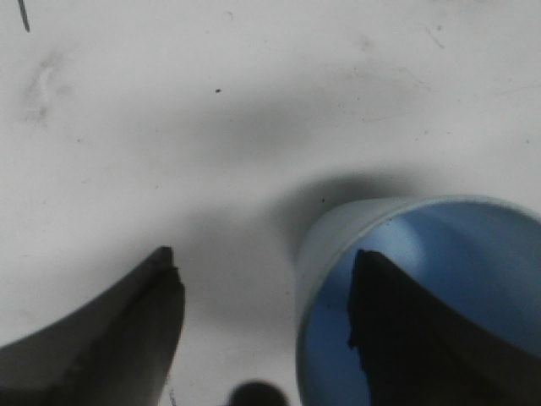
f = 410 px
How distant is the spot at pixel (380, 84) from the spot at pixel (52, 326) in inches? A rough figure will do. 6
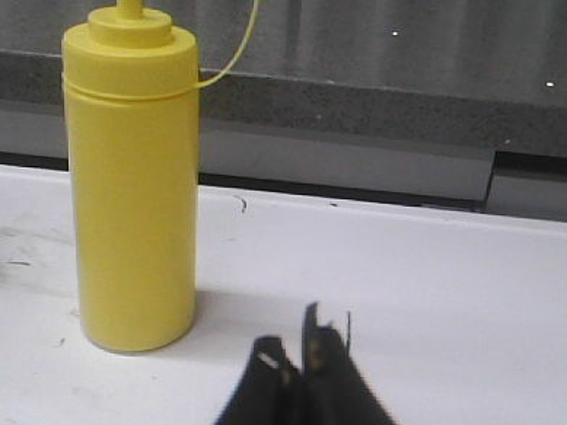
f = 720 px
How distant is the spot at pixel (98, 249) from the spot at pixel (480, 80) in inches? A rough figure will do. 13
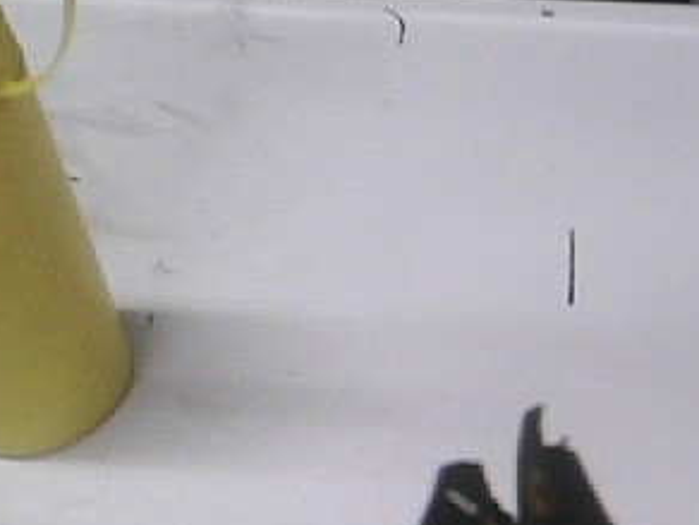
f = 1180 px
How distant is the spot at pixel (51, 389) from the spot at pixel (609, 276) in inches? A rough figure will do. 8
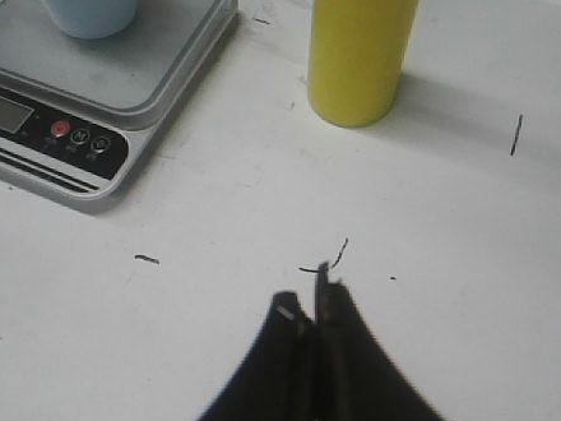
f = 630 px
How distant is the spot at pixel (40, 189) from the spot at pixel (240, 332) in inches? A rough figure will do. 6
